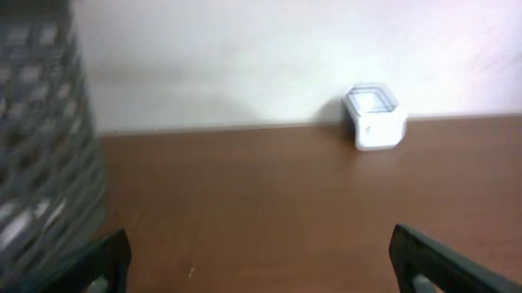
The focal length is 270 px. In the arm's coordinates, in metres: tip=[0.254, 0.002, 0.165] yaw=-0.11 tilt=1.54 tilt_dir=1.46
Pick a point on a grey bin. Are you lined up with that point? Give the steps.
Grey bin: at (51, 161)
Going straight down, the gripper lands: below the image
Offset right in the image ≈ -0.204 m
Offset up in the image ≈ 0.150 m
Image right, in the arm's axes = (cos(yaw), sin(yaw)) = (cos(-0.11), sin(-0.11)) = (0.994, -0.110)
Image up, in the arm's axes = (-sin(yaw), cos(yaw)) = (0.110, 0.994)
Move = offset right × image right + offset up × image up = -0.204 × (0.994, -0.110) + 0.150 × (0.110, 0.994) = (-0.186, 0.172) m
New position = tip + move = (0.254, 0.002) + (-0.186, 0.172) = (0.068, 0.174) m
Length of the move = √((-0.186)² + 0.172²) = 0.253 m
Lined up (within 0.02 m)? 0.253 ≥ 0.02, so no
